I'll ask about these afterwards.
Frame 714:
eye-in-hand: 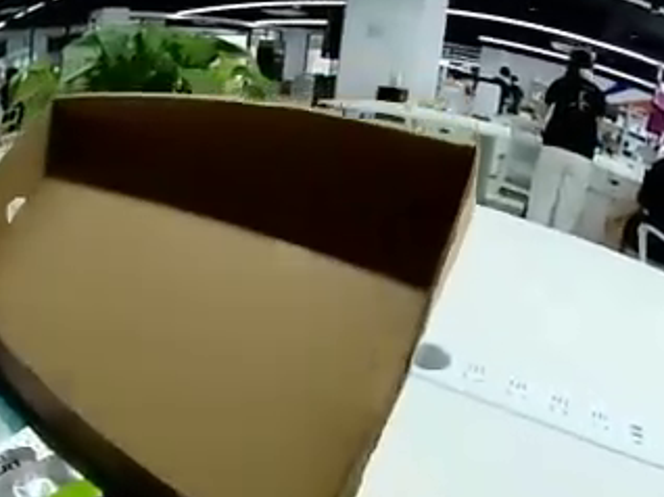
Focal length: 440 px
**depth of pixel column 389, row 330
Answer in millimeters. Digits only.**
167

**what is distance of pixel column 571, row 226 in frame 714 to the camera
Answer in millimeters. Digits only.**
2507

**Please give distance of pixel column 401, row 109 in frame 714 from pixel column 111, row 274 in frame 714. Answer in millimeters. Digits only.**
3492

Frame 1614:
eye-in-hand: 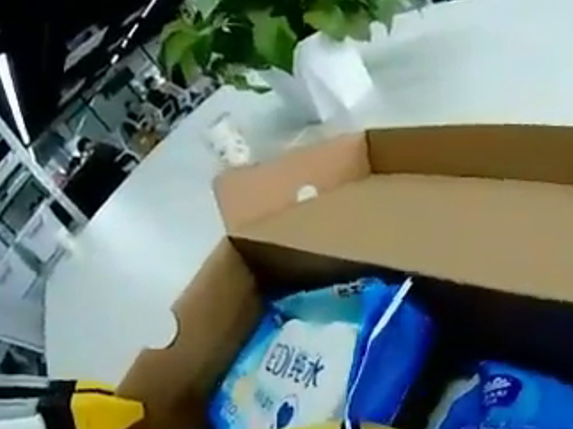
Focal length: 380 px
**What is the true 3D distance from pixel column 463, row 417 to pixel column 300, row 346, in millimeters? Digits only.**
87

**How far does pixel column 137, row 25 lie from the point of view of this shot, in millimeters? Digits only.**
5217

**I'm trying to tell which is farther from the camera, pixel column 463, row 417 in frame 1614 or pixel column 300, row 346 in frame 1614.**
pixel column 300, row 346 in frame 1614

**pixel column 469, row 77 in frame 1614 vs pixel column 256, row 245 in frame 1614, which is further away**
pixel column 469, row 77 in frame 1614

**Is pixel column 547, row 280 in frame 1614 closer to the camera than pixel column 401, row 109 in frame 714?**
Yes.

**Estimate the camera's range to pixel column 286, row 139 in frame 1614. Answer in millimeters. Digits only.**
602

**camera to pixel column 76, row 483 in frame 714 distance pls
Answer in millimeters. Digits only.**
162

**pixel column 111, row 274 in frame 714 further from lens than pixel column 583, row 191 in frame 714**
No.

